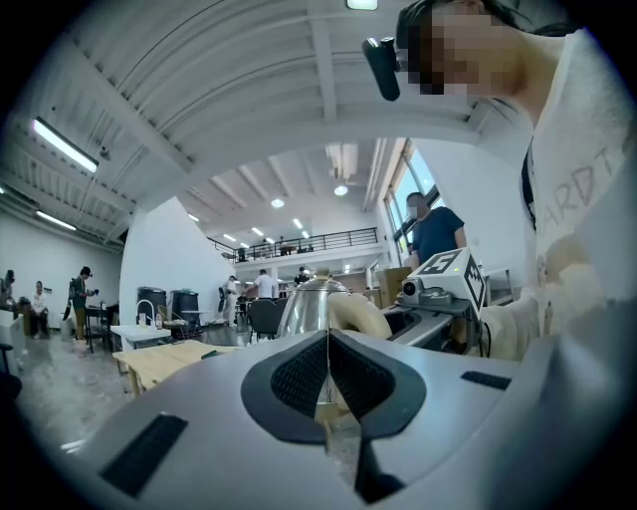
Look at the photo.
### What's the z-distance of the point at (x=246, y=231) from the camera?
about 8.01 m

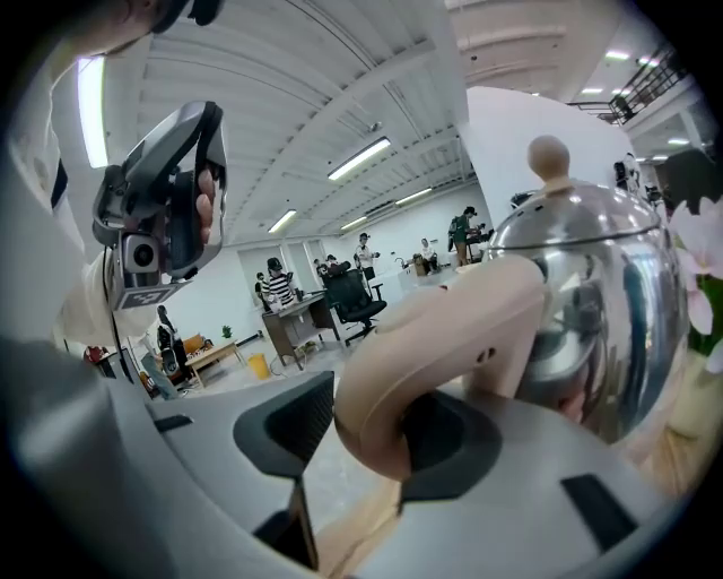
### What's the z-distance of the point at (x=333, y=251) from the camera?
about 5.02 m

